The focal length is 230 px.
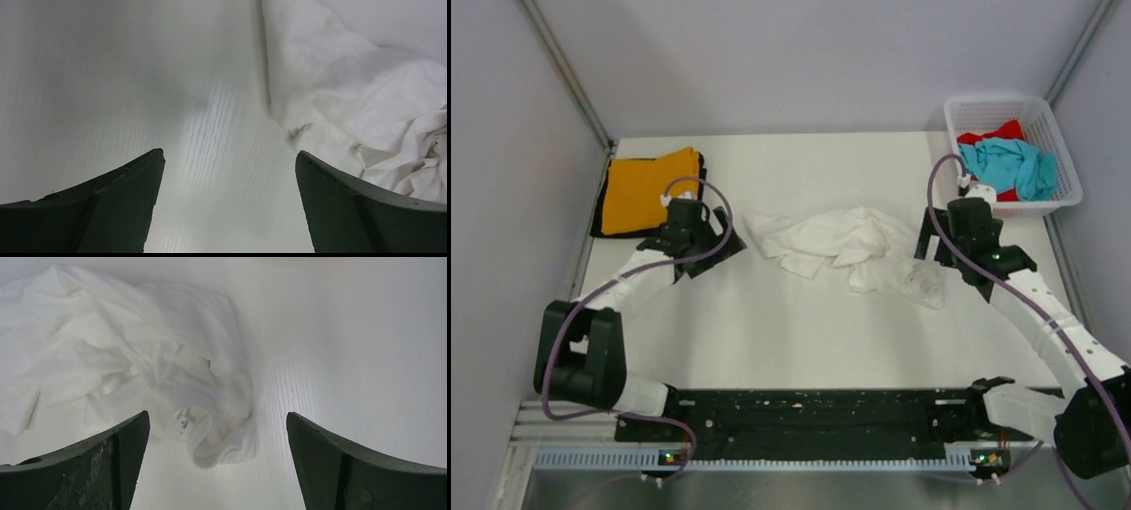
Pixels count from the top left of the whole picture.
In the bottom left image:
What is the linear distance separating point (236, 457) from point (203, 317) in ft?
0.56

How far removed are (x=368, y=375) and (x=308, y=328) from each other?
0.291 ft

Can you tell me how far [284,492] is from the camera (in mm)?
275

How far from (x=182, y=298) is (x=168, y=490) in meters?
0.24

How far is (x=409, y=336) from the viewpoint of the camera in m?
0.26

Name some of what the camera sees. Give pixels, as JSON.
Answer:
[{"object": "neck label", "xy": [184, 424]}]

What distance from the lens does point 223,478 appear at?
0.916 feet

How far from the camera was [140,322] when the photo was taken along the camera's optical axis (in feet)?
0.83

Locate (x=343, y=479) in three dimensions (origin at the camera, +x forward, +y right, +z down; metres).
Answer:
(0.081, 0.043, 0.034)

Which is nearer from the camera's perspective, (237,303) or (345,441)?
(345,441)

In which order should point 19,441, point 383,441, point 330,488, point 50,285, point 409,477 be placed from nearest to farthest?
point 409,477 < point 330,488 < point 50,285 < point 383,441 < point 19,441

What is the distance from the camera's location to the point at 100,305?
0.815 ft

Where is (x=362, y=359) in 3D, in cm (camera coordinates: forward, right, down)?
(26.3, 16.1, -3.0)

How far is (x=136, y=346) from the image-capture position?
0.839 ft

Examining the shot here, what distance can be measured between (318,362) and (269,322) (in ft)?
0.24

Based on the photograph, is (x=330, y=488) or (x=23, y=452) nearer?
(x=330, y=488)

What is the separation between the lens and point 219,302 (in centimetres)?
27.1

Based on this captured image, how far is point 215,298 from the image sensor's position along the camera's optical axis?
0.27 m
